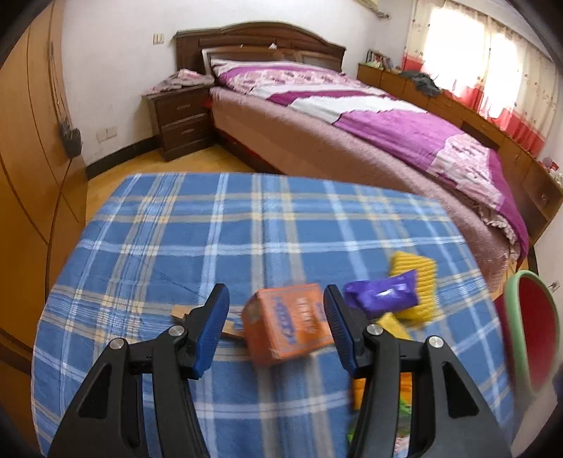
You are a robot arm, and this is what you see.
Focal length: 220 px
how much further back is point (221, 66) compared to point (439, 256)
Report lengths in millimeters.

1014

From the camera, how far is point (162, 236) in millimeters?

218

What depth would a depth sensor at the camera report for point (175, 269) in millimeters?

193

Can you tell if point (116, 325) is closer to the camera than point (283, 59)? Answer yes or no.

yes

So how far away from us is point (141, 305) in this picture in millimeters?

162

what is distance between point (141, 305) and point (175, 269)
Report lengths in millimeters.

51

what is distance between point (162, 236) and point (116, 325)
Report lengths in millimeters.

112

